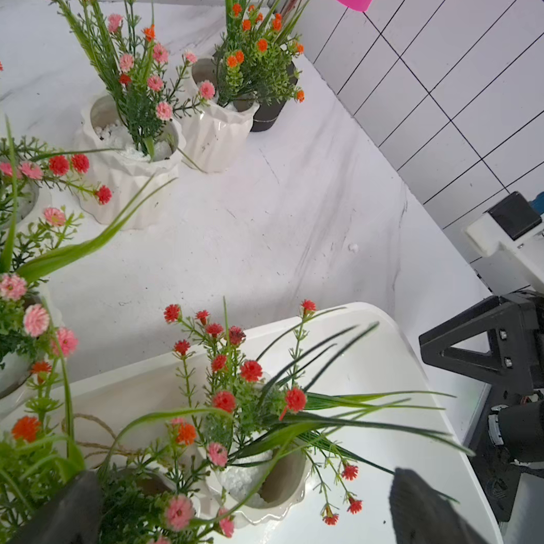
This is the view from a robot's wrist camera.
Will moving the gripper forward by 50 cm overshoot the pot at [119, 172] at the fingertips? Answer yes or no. Yes
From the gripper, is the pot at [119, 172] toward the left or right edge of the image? Left
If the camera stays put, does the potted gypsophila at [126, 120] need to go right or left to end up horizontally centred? Right
